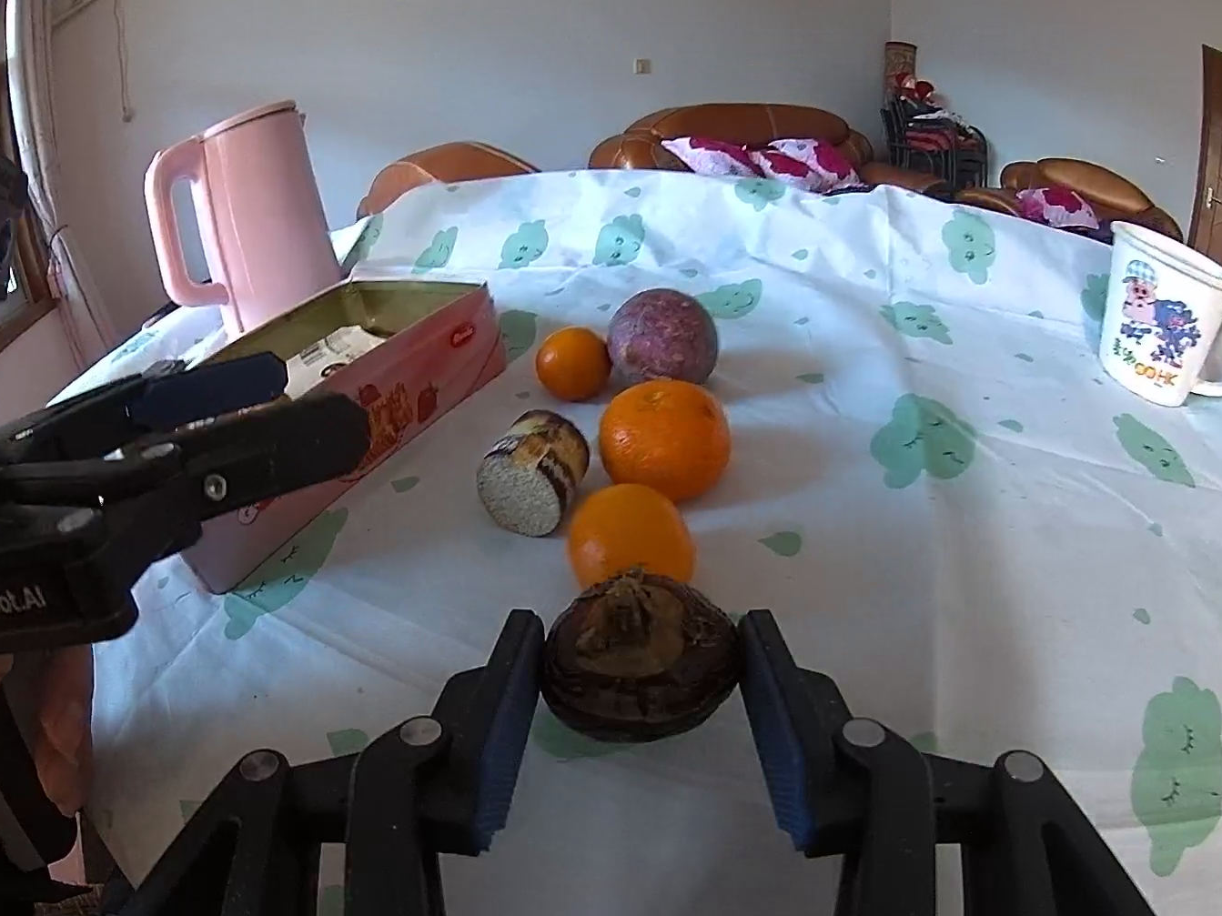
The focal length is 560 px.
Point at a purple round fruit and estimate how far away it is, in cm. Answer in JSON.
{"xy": [662, 337], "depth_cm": 22.9}
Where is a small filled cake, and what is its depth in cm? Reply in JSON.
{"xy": [533, 474], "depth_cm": 17.4}
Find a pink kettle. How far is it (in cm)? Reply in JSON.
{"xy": [251, 206], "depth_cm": 37.9}
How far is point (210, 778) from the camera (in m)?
0.113
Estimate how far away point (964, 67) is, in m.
2.813
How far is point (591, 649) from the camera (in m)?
0.105
